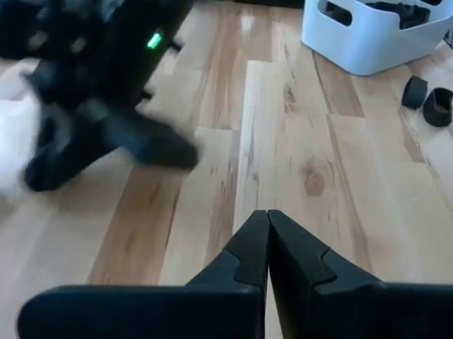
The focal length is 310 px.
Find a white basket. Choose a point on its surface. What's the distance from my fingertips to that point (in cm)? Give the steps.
Where the fingertips would meet: pixel (270, 225), depth ~ 11.0 cm
White basket: pixel (366, 46), depth ~ 35.7 cm
Forward = object depth - fingertip depth = 35.7 - 11.0 = 24.7 cm
Right of the fingertips ~ 13.7 cm
Down from the fingertips ~ -16.7 cm
Distance = sqrt(forward**2 + right**2 + down**2) = sqrt(24.7**2 + 13.7**2 + (-16.7)**2) = 32.8 cm
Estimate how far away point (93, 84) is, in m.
0.185
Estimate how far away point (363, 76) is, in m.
0.389
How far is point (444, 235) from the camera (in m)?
0.233
